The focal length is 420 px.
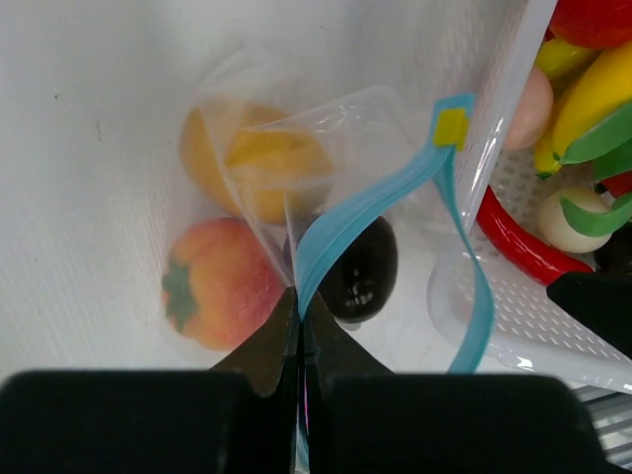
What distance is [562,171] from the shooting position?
1.069ft

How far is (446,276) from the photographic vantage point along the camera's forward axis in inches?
9.23

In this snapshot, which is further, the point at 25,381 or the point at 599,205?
the point at 599,205

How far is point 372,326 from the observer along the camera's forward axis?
1.153 ft

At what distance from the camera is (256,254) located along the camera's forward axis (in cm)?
24.2

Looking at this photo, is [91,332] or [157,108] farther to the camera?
[91,332]

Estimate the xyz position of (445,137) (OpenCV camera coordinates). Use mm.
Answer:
(44, -34, 145)

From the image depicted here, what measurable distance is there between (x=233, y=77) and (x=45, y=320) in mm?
224

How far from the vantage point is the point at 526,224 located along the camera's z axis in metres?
0.336

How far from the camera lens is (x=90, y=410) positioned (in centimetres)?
3.1

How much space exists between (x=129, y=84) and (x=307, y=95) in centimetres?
12.0

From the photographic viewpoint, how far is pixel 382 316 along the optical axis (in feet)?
1.151

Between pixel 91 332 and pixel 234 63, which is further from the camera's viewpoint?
pixel 91 332

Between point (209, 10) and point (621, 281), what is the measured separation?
0.275 m

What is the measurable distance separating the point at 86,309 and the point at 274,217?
0.174 m

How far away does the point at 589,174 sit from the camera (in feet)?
1.039

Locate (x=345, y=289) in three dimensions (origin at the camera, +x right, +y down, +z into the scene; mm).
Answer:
(14, 26, 207)

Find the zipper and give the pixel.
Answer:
(352, 214)
